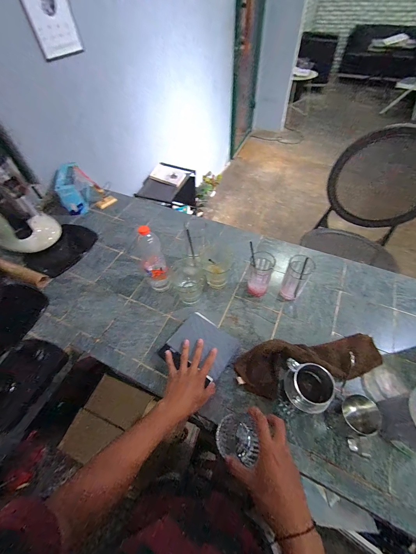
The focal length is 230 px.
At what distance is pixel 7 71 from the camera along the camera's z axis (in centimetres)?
88.2

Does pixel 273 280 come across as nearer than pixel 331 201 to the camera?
Yes

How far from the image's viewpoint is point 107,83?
4.199ft

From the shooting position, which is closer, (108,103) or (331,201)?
(331,201)

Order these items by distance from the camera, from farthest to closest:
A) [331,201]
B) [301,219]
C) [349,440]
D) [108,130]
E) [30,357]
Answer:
[301,219], [108,130], [331,201], [30,357], [349,440]

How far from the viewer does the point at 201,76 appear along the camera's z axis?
6.527 ft

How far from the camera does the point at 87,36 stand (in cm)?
104.6

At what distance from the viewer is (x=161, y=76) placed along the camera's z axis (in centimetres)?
163.9

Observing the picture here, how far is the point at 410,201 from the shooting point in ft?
3.39

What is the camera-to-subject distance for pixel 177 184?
1.62 meters

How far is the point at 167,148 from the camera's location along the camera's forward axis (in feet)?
6.55

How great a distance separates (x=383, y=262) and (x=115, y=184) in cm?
182.0

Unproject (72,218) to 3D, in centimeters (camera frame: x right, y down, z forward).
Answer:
(-59.1, -25.7, 100.4)

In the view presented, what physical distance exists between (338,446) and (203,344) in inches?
14.52

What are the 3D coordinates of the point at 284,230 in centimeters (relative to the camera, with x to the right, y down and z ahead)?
(83.6, -50.4, 252.1)

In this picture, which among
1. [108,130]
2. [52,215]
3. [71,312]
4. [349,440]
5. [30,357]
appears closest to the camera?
[349,440]

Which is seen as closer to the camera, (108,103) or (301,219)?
(108,103)

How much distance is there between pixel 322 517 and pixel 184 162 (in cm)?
246.1

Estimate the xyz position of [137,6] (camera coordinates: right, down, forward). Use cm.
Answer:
(-38.2, -147.0, 125.4)

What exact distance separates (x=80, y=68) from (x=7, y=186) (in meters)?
0.82

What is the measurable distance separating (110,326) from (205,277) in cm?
32.6

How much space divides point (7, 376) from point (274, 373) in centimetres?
71.5

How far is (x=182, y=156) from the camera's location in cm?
221.1
